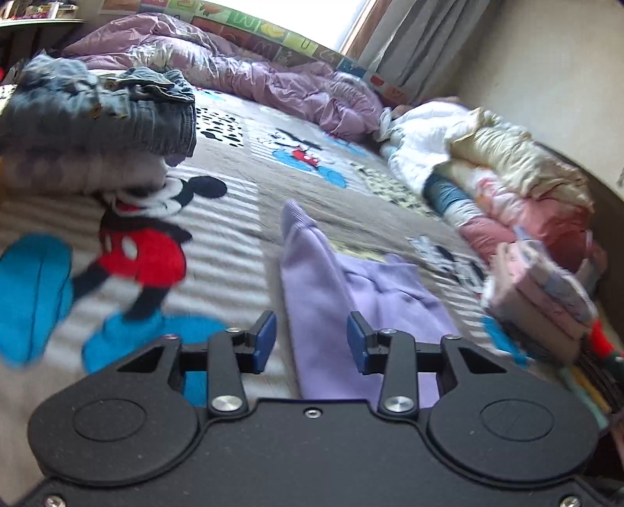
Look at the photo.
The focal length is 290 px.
Q1. Identify whichever of the spot at pixel x=120, y=153 and the spot at pixel x=525, y=343 lies farther from the camera.
A1. The spot at pixel x=525, y=343 sits farther back.

Q2. how far behind the spot at pixel x=117, y=105, depth-wise, is the spot at pixel x=477, y=126?
A2. My estimate is 62cm.

Q3. The spot at pixel x=198, y=110 farther than the spot at pixel x=126, y=161 by?
A3. Around 42cm, I think.

Q4. How far is the spot at pixel x=133, y=200 from where the picture was taken?
A4. I'd say 27cm.

Q5. Find the real distance, not the image one, between the spot at pixel x=117, y=105 and the spot at pixel x=120, y=153.
A5. It's about 5cm.

